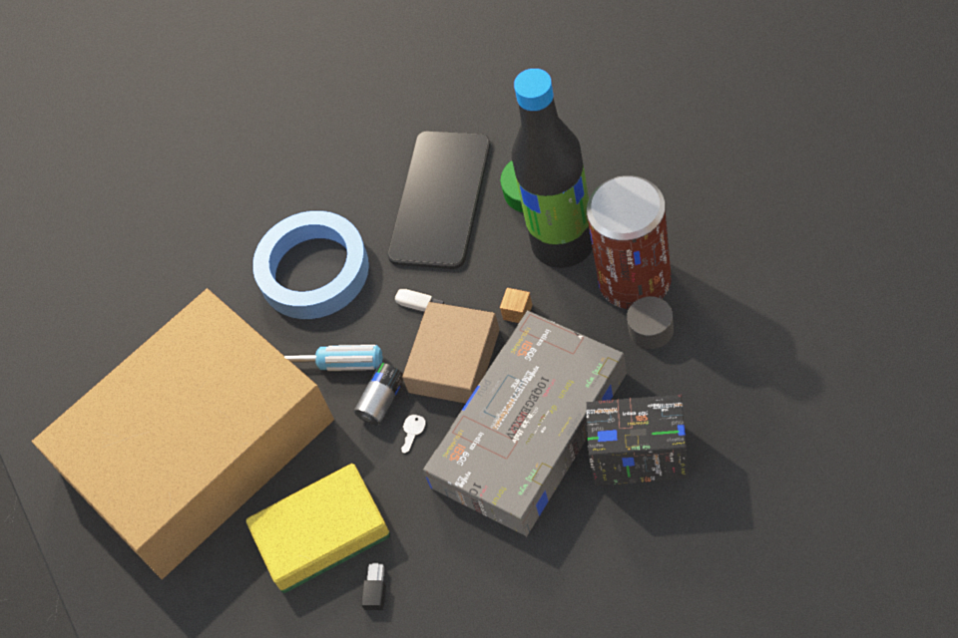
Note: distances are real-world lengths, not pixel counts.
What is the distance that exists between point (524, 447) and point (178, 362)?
31.7 centimetres

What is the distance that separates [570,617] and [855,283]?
1.300 ft

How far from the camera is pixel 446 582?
1297mm

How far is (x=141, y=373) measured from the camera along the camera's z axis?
4.500 feet

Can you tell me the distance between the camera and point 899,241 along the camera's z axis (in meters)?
1.399

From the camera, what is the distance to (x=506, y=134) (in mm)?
1529

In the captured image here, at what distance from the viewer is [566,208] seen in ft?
4.469

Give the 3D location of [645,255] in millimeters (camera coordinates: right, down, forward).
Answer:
(142, -54, 1328)

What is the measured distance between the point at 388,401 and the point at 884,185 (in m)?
0.496

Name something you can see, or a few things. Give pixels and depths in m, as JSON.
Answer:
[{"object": "box", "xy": [451, 352], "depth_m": 1.375}, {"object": "key", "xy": [412, 431], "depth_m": 1.372}]

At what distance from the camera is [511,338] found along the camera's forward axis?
1365 millimetres

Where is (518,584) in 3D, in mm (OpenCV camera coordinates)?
(33, 220, 1286)

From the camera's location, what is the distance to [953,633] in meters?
1.211

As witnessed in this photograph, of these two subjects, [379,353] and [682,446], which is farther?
[379,353]

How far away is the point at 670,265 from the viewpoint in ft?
4.565

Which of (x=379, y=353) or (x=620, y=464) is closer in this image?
(x=620, y=464)

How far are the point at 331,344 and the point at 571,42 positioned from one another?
1.333 feet

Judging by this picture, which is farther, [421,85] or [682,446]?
[421,85]
